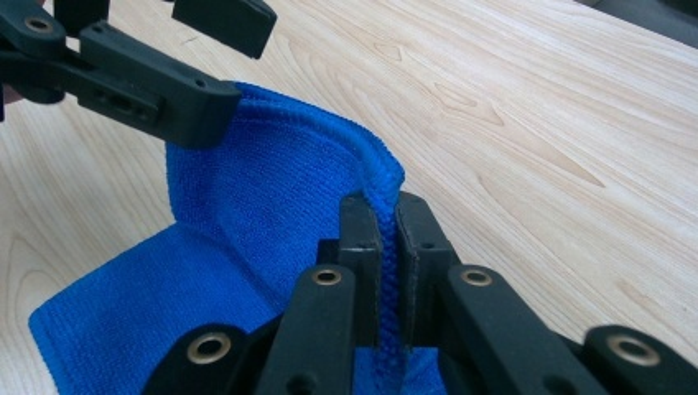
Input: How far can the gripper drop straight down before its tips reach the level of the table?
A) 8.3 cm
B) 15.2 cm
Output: A
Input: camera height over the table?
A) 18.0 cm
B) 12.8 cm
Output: A
